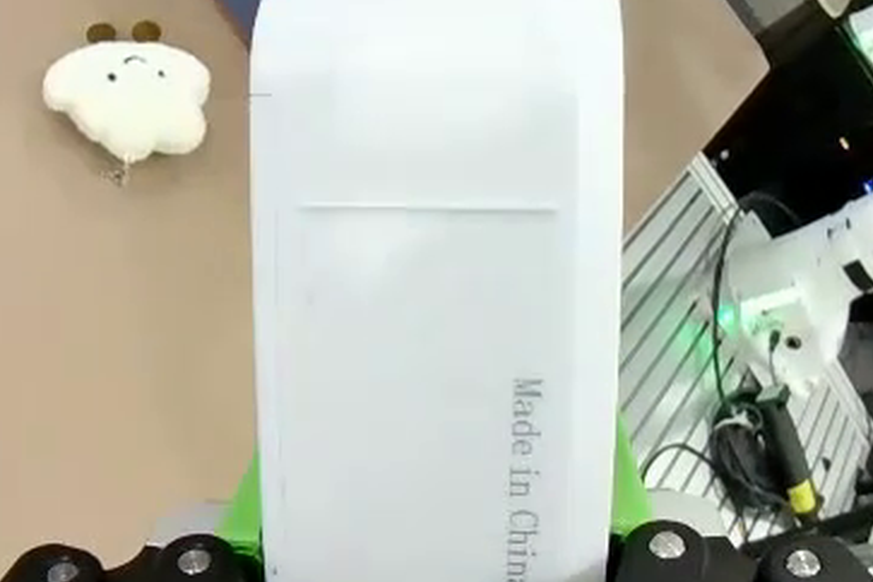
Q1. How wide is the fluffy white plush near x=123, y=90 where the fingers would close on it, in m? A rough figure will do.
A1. Approximately 0.09 m

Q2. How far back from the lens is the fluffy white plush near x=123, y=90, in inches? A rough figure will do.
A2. Approximately 19 in

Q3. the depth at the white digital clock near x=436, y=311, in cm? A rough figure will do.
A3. Approximately 10 cm

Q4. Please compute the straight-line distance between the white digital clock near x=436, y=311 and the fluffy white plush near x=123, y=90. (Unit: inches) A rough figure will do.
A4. Approximately 17 in

